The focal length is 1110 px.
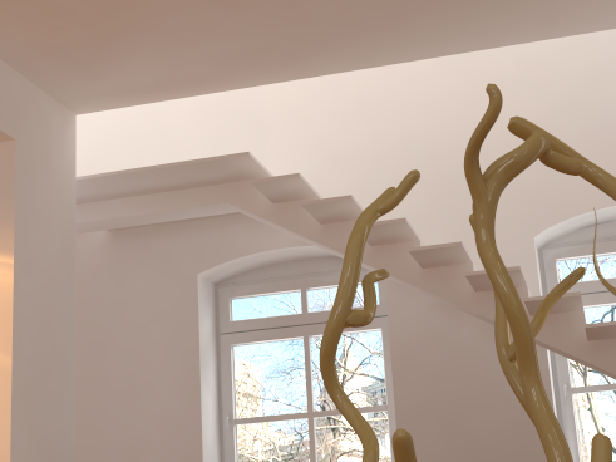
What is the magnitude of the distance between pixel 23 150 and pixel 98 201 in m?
1.18

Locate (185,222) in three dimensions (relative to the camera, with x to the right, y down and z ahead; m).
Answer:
(-0.86, -0.06, 7.79)

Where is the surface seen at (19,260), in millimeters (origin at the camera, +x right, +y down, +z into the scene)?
(-1524, 155, 5926)

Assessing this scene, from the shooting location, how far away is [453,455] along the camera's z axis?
22.7 ft

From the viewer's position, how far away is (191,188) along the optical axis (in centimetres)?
709

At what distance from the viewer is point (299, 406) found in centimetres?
942

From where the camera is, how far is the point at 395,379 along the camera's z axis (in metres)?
7.12

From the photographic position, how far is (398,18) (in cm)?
577

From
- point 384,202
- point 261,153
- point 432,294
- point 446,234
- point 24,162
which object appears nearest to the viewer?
point 384,202

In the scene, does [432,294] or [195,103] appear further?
[195,103]

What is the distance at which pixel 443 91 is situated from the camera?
7.52 meters

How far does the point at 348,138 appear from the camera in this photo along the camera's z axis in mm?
7617

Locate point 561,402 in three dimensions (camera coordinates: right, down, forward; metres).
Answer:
(1.63, 1.10, 7.12)

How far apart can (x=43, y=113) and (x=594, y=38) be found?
3586 mm

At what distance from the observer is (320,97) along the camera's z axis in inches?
305

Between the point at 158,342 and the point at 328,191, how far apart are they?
5.07ft

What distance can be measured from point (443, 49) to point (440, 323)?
187 cm

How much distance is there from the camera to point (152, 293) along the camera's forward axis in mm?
7726

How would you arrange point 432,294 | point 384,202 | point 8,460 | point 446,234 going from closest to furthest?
point 384,202 → point 8,460 → point 432,294 → point 446,234

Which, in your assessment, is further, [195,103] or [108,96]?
[195,103]

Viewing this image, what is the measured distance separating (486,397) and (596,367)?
95 centimetres

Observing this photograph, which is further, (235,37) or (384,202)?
(235,37)

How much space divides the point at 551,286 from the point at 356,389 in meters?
2.52
